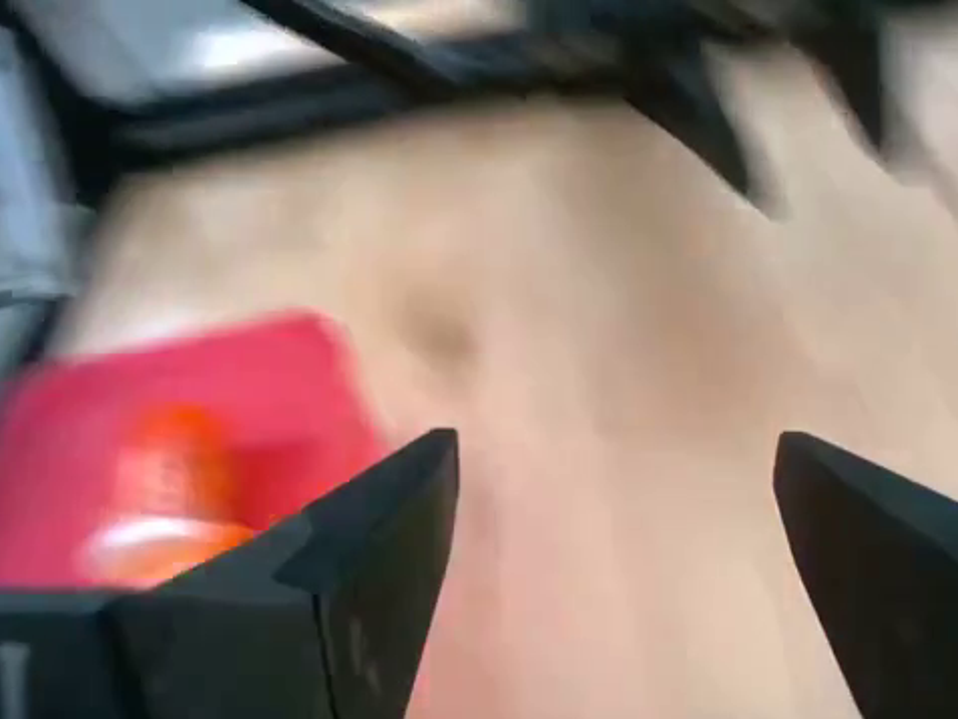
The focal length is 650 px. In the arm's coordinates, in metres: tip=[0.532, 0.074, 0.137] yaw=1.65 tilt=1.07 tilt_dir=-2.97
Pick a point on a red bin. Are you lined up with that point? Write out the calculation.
Red bin: at (155, 462)
Where the gripper would land, going straight down: (662, 683)
Offset right in the image ~ -0.189 m
Offset up in the image ~ 0.075 m
Image right, in the arm's axes = (cos(yaw), sin(yaw)) = (cos(1.65), sin(1.65)) = (-0.079, 0.997)
Image up, in the arm's axes = (-sin(yaw), cos(yaw)) = (-0.997, -0.079)
Move = offset right * image right + offset up * image up = -0.189 * (-0.079, 0.997) + 0.075 * (-0.997, -0.079) = (-0.060, -0.194) m
New position = tip + move = (0.532, 0.074) + (-0.060, -0.194) = (0.472, -0.120) m
Distance to move = sqrt((-0.060)**2 + (-0.194)**2) = 0.203 m
Lined up (within 0.02 m)? 0.203 >= 0.02, so no
